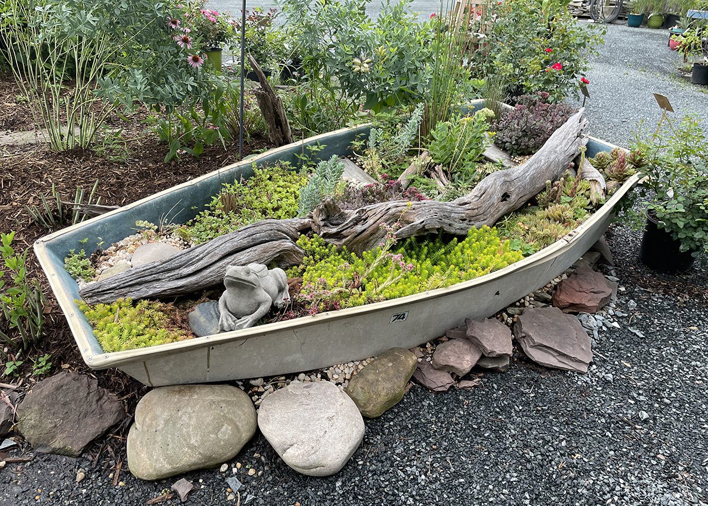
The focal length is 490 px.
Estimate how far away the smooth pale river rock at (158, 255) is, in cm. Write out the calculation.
Opposite edges: (130, 262), (180, 249)
Physical size ≈ 27.5 cm
Size in pixels = √((180 − 130)² + (262 − 249)²) = 52 px
Depth = focal length × physical size ÷ size in pixels = 490 × 27.5 ÷ 52 = 259.1 cm
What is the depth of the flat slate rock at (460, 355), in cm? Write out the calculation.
Opposite edges: (432, 354), (482, 354)
Physical size ≈ 26.2 cm
Size in pixels = 482 − 432 = 50 px
Depth = focal length × physical size ÷ size in pixels = 490 × 26.2 ÷ 50 = 256.8 cm
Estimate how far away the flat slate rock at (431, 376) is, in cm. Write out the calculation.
Opposite edges: (417, 364), (454, 383)
Physical size ≈ 21.7 cm
Size in pixels = √((454 − 417)² + (383 − 364)²) = 42 px
Depth = focal length × physical size ÷ size in pixels = 490 × 21.7 ÷ 42 = 253.2 cm
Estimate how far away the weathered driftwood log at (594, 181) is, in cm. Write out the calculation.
Opposite edges: (584, 157), (603, 202)
Physical size ≈ 34.2 cm
Size in pixels = √((603 − 584)² + (202 − 157)²) = 49 px
Depth = focal length × physical size ÷ size in pixels = 490 × 34.2 ÷ 49 = 342.0 cm
